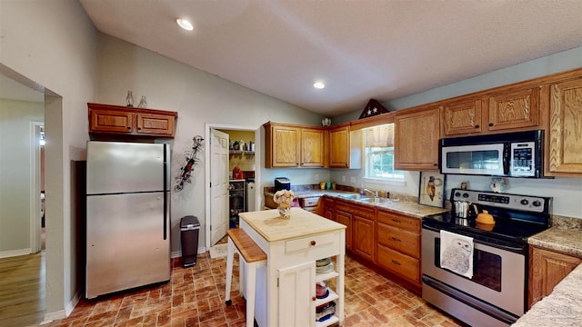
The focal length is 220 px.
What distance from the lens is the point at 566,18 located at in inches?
63.2

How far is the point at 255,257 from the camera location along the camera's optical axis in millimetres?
1701

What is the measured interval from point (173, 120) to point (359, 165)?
309 cm

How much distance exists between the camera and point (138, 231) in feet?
8.52

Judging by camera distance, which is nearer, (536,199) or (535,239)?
(535,239)

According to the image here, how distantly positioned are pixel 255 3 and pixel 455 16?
1661 millimetres

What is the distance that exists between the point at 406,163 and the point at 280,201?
1841 mm

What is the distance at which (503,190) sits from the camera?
7.45 feet

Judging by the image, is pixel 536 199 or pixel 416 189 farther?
pixel 416 189

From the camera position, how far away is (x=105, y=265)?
2.45 metres

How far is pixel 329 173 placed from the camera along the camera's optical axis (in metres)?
4.77

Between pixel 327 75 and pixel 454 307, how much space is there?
2.94 m

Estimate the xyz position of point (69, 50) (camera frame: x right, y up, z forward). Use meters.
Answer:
(-2.33, 1.19, 2.31)

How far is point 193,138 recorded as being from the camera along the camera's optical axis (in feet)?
11.8

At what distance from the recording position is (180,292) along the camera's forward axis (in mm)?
2557

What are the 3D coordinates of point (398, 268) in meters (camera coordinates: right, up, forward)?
(1.30, -1.26, 2.65)

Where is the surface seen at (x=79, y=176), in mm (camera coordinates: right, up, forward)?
(-2404, -150, 2502)

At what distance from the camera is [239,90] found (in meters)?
3.94

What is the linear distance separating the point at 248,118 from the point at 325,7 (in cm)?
245

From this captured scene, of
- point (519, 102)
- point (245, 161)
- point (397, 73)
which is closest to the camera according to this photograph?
point (519, 102)

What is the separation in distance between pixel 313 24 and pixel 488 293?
2834 millimetres

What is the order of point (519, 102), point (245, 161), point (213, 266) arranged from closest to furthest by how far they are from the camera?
point (519, 102), point (213, 266), point (245, 161)

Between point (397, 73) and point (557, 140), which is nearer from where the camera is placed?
point (557, 140)
